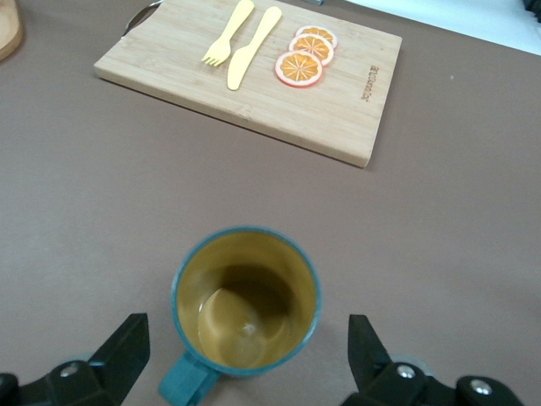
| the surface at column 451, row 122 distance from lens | 0.41 meters |
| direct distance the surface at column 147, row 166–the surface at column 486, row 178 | 0.36 meters |
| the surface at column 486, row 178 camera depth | 0.37 meters |
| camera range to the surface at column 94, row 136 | 0.35 meters |
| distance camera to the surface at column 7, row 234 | 0.29 meters |
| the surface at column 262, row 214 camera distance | 0.32 meters |
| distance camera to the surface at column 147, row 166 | 0.34 meters |
